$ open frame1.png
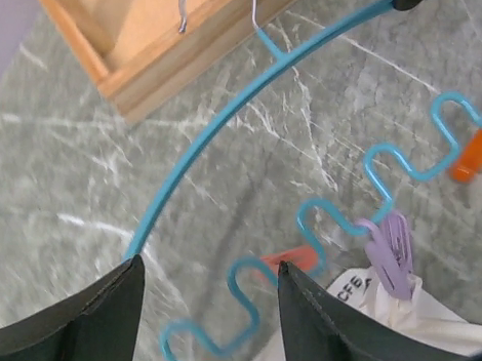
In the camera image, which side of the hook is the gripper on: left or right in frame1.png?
right

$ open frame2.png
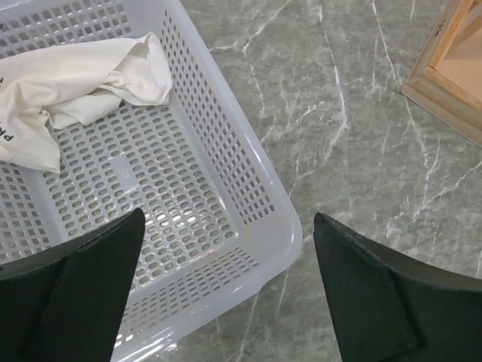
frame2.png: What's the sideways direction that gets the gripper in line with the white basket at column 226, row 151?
left

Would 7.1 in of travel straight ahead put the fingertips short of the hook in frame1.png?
yes

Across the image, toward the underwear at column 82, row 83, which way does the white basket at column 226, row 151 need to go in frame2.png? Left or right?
left

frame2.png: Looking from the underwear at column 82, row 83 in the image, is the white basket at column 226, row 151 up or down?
down

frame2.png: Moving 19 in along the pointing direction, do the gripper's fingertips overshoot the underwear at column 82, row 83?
yes

